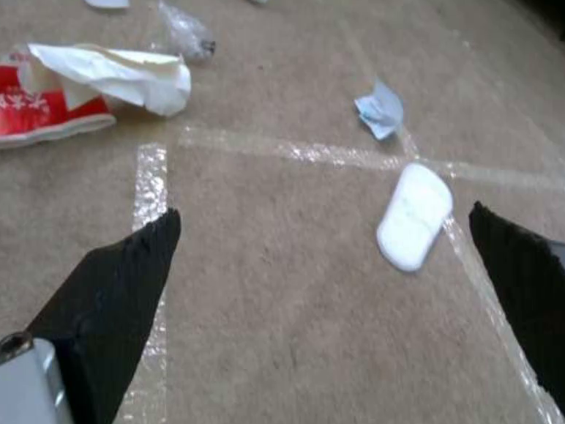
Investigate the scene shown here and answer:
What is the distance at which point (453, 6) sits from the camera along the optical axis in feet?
5.533

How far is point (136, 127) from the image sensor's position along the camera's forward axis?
23.25 inches

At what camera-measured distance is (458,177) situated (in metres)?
0.788

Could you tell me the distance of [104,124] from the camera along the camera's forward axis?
566 millimetres

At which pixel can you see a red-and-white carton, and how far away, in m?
(37, 110), 0.511 m

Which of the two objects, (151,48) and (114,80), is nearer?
(114,80)

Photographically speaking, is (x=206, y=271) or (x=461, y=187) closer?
(x=206, y=271)

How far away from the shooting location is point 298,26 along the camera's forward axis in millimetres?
1008

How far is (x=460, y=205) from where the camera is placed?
725 millimetres

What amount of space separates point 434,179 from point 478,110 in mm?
437

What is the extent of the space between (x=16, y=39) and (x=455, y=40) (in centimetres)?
138.6

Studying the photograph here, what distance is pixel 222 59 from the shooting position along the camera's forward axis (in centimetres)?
78.7

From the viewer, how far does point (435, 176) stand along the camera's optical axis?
752 millimetres

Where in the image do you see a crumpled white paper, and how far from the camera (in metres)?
[119, 75], 0.543 metres

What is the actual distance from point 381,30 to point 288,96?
1.941 ft

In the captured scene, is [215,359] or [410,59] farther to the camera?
[410,59]

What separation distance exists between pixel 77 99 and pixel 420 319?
55.1 cm

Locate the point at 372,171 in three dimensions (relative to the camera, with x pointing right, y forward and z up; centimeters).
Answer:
(18.1, 70.6, 6.0)

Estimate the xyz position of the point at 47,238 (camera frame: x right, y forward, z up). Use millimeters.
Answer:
(-280, 439, -24)
